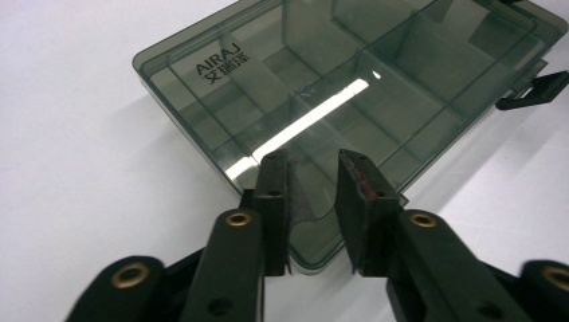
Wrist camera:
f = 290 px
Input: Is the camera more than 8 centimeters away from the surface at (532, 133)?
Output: yes
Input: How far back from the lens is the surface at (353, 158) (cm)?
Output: 10.1 centimeters
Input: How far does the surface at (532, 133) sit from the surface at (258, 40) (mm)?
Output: 187 millimeters
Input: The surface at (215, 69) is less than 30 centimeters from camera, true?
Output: yes
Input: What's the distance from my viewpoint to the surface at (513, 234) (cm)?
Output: 15.4 centimeters
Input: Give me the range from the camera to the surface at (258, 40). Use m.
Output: 0.198 meters
